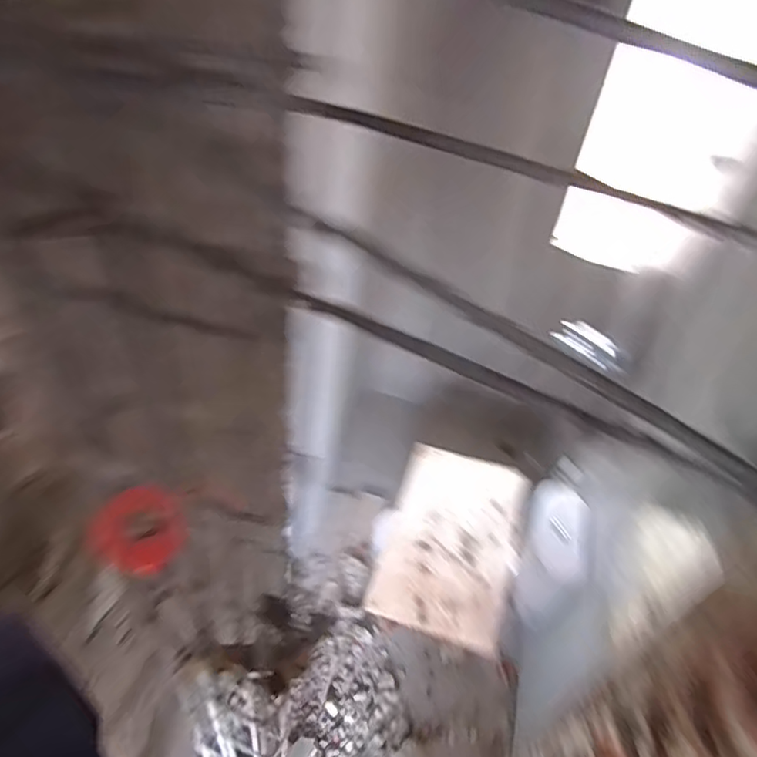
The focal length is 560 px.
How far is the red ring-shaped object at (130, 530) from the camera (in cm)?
52.7
